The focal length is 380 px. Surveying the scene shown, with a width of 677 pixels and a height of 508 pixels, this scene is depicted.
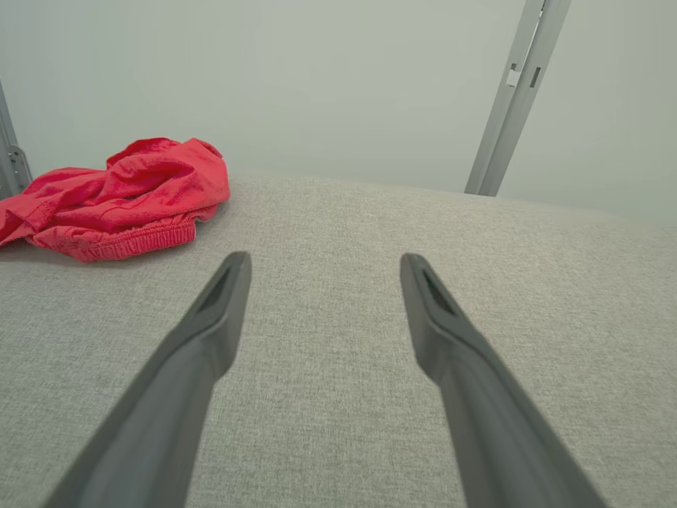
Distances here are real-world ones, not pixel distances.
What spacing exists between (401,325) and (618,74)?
73.4 cm

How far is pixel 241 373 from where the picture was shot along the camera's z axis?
21.6 cm

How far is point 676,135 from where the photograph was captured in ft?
2.451

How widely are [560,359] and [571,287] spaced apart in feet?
0.308

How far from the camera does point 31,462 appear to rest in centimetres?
16.5

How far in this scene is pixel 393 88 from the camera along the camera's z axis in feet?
2.281

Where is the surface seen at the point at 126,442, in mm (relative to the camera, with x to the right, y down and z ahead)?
(-34, 30, 57)

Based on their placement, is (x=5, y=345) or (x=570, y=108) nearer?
(x=5, y=345)

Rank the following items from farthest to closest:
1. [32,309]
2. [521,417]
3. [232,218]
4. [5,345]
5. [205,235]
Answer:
[232,218] → [205,235] → [32,309] → [5,345] → [521,417]

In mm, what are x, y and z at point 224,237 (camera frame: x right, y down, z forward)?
(-100, -15, 322)

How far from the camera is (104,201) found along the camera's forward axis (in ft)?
0.959

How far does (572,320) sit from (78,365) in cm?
33.7

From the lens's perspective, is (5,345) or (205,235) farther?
(205,235)

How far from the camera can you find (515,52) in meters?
0.670

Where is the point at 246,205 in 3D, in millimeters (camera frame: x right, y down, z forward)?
(-94, -49, 378)

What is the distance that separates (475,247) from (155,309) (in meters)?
0.279

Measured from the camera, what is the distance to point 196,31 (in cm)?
63.5

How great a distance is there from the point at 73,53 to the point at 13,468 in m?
0.758

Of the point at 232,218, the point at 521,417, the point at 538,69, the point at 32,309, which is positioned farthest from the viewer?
the point at 538,69

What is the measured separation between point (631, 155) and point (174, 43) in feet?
2.980

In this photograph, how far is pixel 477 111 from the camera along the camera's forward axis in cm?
72.3

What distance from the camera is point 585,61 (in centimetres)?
68.1
